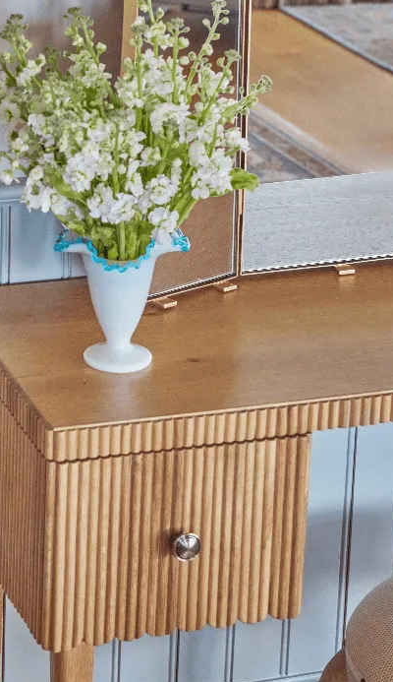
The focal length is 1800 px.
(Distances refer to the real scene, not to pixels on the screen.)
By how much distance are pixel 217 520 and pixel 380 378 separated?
23 centimetres

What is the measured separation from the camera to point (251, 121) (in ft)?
7.01

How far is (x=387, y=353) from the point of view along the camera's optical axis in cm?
201

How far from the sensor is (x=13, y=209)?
215cm

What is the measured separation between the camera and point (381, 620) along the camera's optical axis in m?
2.08

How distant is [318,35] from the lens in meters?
2.12

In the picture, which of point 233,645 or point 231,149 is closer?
point 231,149

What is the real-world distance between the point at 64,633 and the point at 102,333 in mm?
341

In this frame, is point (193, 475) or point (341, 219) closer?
point (193, 475)

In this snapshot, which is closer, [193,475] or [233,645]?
[193,475]

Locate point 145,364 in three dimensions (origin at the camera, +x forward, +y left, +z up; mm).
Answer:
(1955, 55, -26)

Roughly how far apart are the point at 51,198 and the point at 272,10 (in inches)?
15.8

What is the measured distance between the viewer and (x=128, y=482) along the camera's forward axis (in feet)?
6.12

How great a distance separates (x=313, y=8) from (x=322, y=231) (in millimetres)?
285

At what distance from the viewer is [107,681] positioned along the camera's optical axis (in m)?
2.41

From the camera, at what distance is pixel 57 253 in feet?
7.24

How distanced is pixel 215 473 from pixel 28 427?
205mm

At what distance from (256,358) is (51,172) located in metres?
0.32

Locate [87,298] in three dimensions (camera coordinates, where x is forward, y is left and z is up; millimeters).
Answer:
(2130, 129, 50)

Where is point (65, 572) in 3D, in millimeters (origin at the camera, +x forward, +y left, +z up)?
(1871, 136, -239)

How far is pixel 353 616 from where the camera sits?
213 cm
